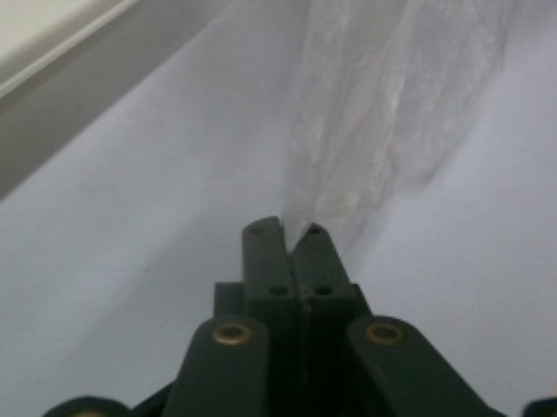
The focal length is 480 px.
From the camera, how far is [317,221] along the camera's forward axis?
106mm

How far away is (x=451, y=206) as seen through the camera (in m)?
0.135

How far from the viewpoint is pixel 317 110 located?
11.7 cm

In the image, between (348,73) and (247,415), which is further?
(348,73)

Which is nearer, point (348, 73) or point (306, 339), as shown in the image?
point (306, 339)

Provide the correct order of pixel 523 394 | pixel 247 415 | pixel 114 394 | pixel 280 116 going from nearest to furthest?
pixel 247 415
pixel 114 394
pixel 523 394
pixel 280 116

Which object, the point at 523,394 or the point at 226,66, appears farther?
the point at 226,66

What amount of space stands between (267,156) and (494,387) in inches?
3.21

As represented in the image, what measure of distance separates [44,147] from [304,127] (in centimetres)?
6.7

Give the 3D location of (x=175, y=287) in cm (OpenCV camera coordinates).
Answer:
(-2.5, 1.9, 11.1)

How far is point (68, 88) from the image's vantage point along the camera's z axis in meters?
0.129

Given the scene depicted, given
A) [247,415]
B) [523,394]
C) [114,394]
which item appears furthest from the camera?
[523,394]

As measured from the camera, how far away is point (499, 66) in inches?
6.60

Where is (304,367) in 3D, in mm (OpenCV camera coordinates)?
(4, 26, 77)

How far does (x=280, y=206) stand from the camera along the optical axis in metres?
0.111

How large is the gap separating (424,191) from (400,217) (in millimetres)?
12

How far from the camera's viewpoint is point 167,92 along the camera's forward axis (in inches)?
5.34

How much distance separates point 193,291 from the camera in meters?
0.112

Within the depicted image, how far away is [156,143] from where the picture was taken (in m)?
0.127

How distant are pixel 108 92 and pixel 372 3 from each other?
3.03 inches

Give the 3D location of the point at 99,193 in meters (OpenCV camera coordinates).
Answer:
(-0.046, -0.004, 0.117)

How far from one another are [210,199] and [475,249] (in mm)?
74
